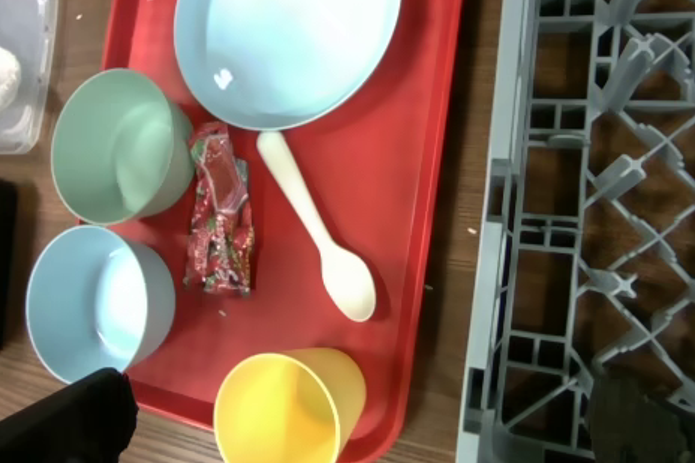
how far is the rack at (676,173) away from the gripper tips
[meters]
~0.271 meters

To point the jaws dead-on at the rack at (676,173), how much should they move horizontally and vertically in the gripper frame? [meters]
0.185 meters right / 0.023 meters down

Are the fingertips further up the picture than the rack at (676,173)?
no

